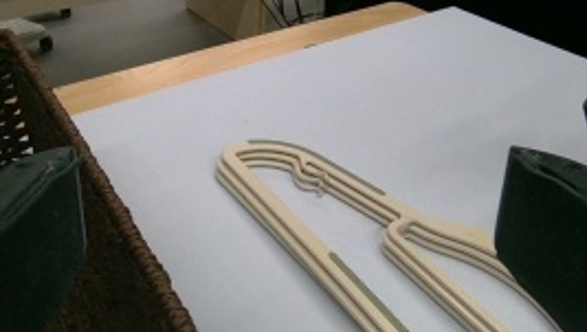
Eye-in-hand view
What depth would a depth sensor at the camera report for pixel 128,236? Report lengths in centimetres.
approximately 16.9 centimeters
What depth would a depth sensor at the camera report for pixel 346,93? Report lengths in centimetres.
approximately 51.0 centimeters
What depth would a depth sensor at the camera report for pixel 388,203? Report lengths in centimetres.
approximately 37.1 centimeters
